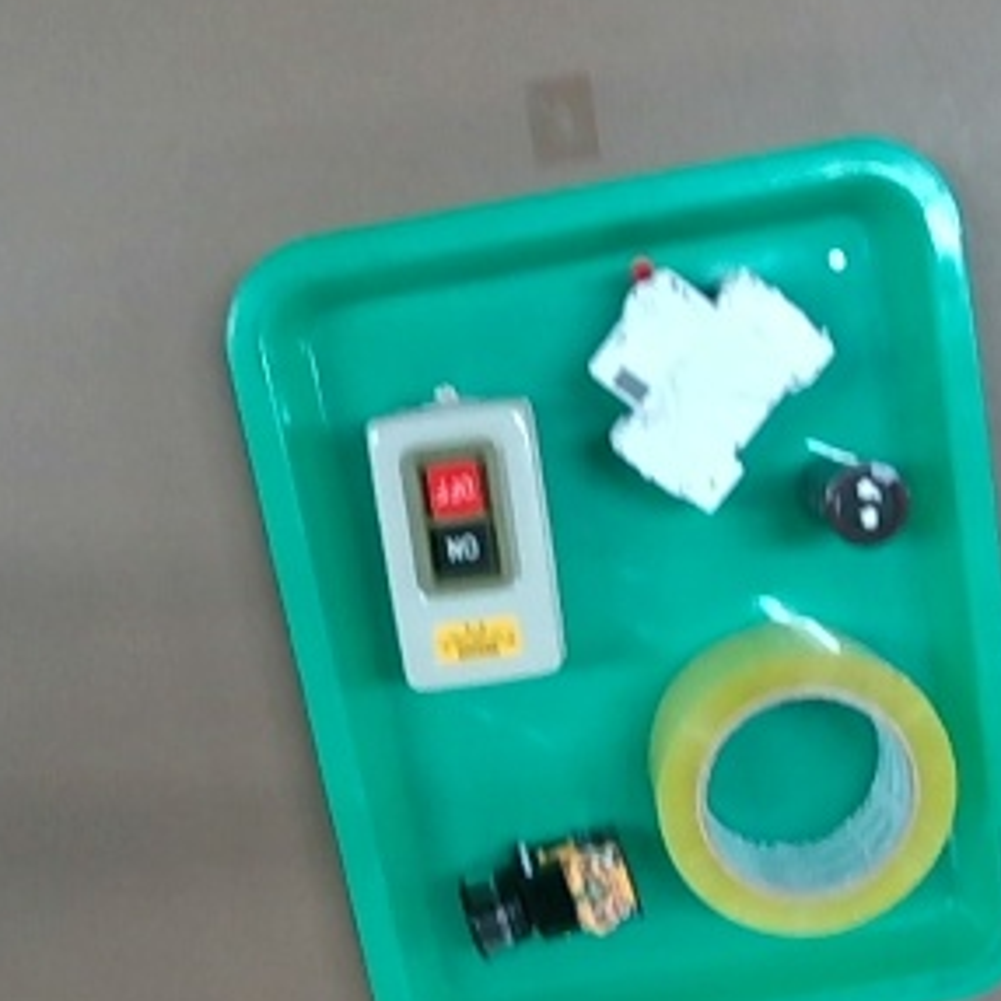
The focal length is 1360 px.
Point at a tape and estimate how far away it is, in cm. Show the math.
Location: (803, 890)
Edges: (691, 887), (901, 676)
Size in pixels = sqrt((901 - 691)^2 + (887 - 676)^2) = 298 px
Real size ≈ 10.9 cm
Distance = focal length * real size / size in pixels = 1360 * 10.9 / 298 = 49.7 cm
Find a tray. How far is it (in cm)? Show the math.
Location: (491, 299)
Edges: (304, 679), (999, 552)
Size in pixels = sqrt((999 - 304)^2 + (679 - 552)^2) = 707 px
Real size ≈ 26.2 cm
Distance = focal length * real size / size in pixels = 1360 * 26.2 / 707 = 50.4 cm
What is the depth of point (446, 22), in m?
0.483
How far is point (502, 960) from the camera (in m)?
0.558
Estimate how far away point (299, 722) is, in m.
0.538
